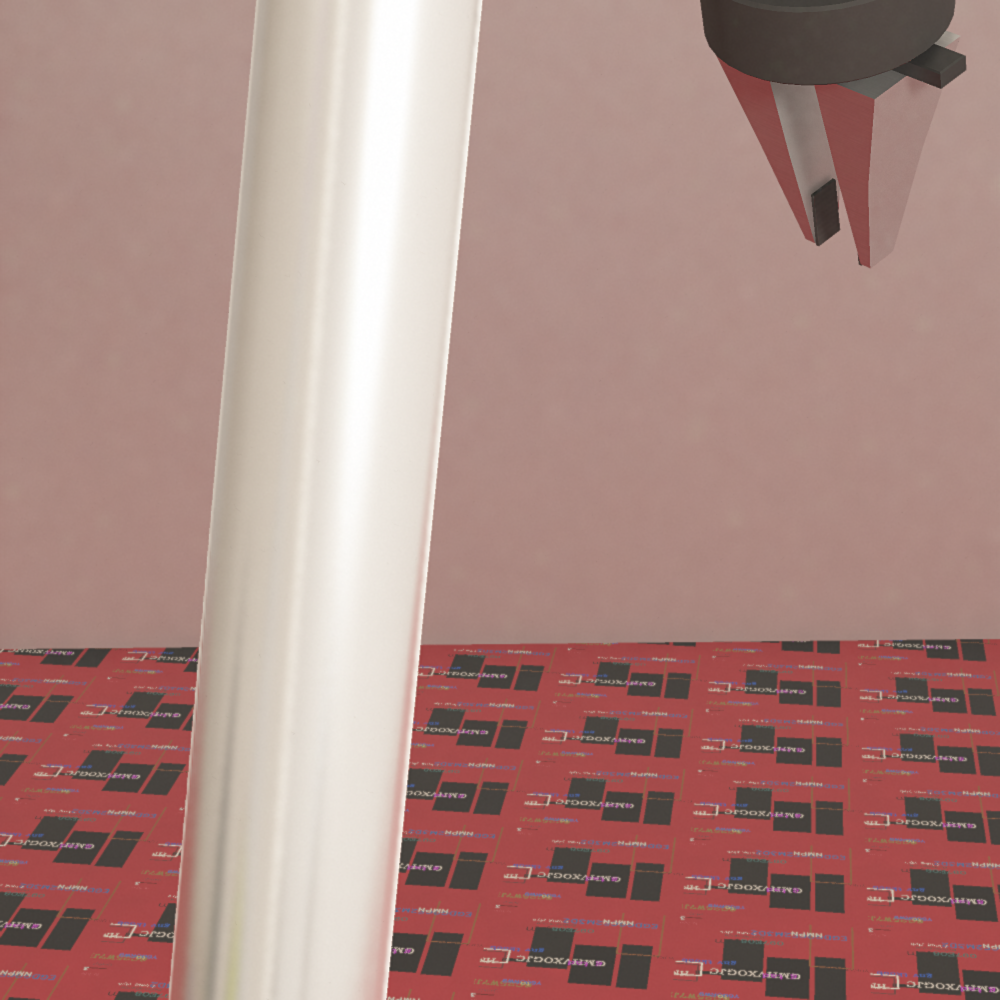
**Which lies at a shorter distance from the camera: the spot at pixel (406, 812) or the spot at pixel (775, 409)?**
The spot at pixel (406, 812).

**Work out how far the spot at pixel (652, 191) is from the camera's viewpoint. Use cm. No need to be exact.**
346cm.

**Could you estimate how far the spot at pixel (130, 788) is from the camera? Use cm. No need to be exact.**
313cm.

